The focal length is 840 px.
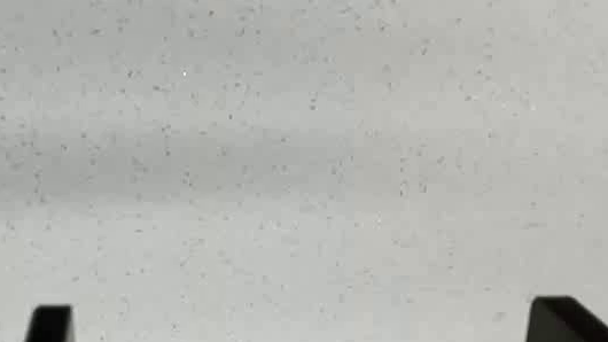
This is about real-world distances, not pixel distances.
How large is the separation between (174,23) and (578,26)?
251 millimetres

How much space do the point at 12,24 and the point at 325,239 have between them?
23.2 centimetres

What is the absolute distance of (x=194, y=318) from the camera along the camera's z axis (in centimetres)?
50.2

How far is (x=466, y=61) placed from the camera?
0.515 meters

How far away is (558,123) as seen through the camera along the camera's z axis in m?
0.566

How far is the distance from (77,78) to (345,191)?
0.597ft

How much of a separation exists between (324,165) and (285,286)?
0.267 feet

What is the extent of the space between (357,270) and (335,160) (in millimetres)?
83

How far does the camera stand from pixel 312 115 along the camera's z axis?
48.3 cm

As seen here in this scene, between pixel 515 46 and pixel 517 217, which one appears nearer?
pixel 515 46

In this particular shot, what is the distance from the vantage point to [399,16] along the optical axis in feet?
1.584

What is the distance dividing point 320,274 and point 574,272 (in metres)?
0.202

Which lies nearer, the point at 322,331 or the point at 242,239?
the point at 242,239

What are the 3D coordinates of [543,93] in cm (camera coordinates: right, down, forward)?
(14.1, -4.5, 55.0)

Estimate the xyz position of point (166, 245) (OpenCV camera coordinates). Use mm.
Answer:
(-78, 42, 473)

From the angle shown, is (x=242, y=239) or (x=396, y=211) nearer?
(x=242, y=239)

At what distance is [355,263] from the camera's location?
0.541m

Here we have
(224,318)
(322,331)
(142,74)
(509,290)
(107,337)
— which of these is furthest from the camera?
(509,290)

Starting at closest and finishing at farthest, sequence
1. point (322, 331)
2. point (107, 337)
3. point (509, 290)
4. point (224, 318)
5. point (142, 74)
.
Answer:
point (142, 74) → point (107, 337) → point (224, 318) → point (322, 331) → point (509, 290)

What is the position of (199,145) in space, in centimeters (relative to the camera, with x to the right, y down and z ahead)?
(-5.7, -1.4, 45.7)

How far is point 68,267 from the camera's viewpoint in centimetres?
44.9

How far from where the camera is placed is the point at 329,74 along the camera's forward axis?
1.563 feet

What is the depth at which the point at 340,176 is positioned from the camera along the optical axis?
50.8cm
